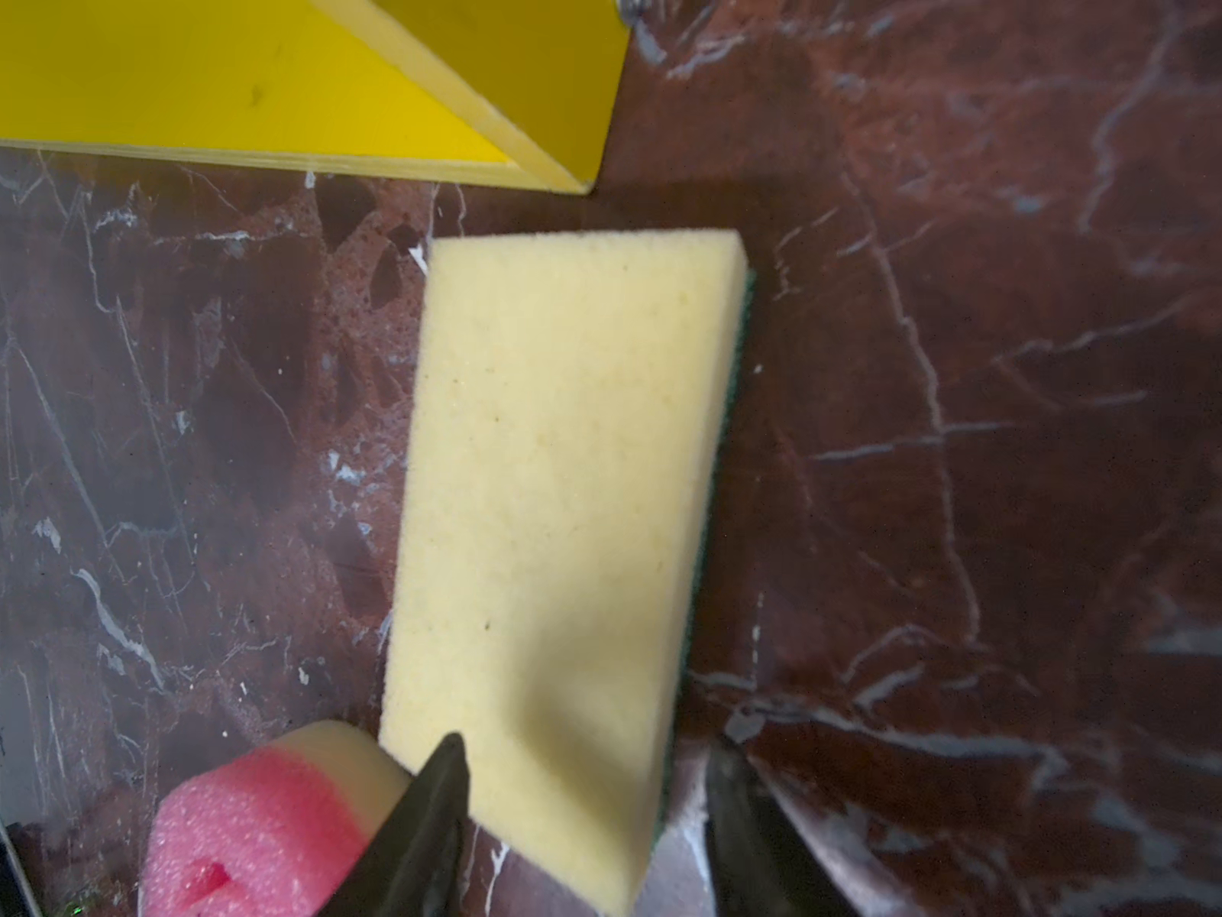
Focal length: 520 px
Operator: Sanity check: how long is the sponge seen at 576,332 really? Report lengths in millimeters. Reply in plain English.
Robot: It comes to about 112 millimeters.
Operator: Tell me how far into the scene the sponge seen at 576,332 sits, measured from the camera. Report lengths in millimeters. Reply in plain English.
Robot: 94 millimeters.
